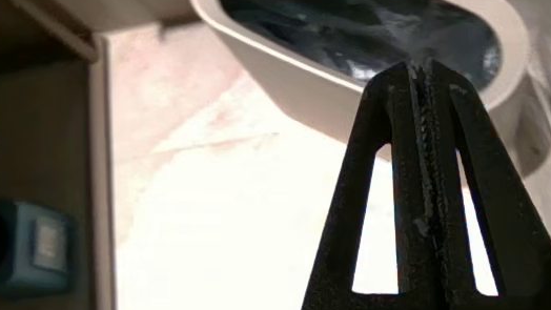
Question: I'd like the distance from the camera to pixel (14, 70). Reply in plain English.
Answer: Depth: 107.7cm.

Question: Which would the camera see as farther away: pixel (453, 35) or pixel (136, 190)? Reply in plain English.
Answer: Pixel (136, 190) is more distant.

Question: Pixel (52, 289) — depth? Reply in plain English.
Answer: 92.5cm from the camera.

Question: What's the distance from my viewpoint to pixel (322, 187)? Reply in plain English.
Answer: 90.4cm, roughly.

